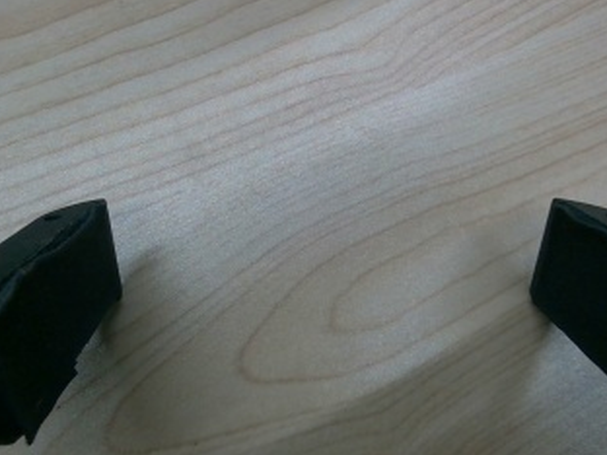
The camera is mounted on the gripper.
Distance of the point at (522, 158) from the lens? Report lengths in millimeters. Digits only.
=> 109
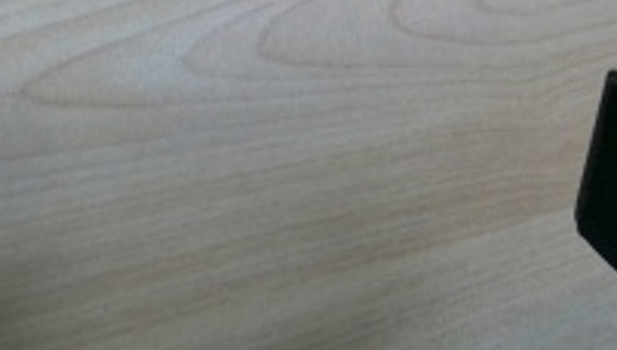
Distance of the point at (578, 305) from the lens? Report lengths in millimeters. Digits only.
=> 131
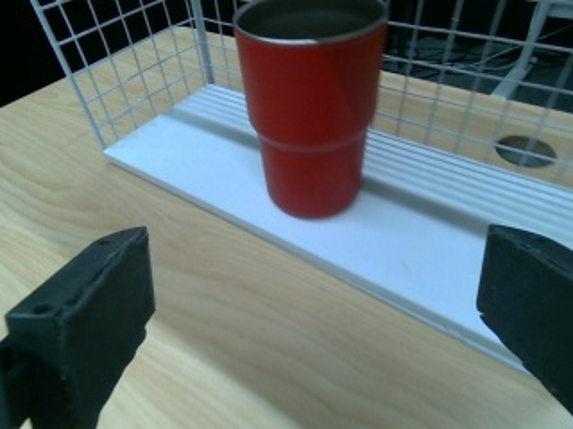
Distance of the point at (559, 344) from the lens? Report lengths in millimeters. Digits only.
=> 73
